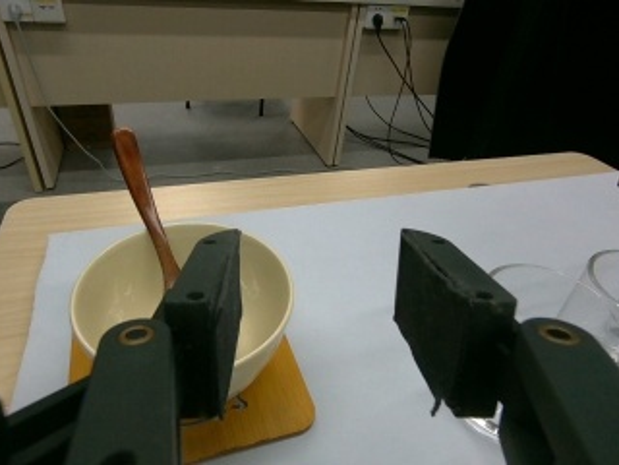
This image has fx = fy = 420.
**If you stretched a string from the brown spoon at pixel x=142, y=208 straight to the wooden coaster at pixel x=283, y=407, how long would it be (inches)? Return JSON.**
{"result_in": 6.0}

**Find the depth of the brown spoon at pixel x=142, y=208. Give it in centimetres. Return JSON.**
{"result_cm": 26.6}

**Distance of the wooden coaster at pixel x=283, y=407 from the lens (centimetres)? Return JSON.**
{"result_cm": 25.0}

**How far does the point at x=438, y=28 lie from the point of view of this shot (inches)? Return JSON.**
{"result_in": 66.6}

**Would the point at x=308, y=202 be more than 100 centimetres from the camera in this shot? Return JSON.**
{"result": false}

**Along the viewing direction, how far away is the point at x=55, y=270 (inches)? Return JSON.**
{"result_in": 12.8}

